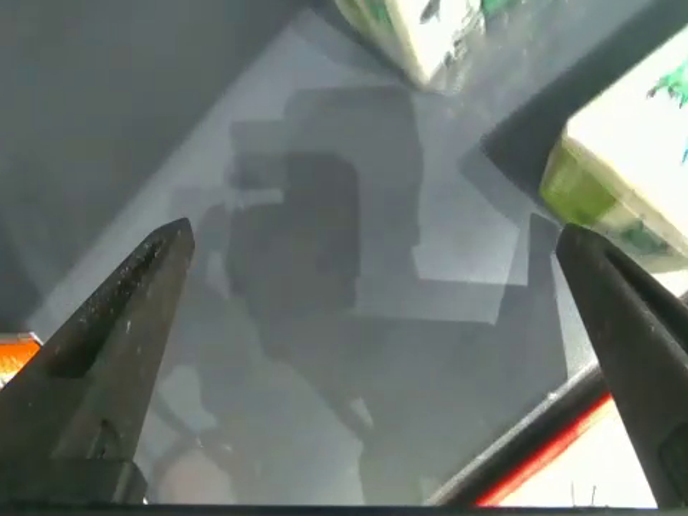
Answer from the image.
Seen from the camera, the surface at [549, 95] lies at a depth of 0.151 metres.
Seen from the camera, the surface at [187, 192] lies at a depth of 0.180 metres.
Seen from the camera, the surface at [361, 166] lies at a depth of 0.163 metres.
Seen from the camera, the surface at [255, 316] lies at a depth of 0.168 metres.
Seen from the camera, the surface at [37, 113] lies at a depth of 0.201 metres.
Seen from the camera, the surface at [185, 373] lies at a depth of 0.172 metres.
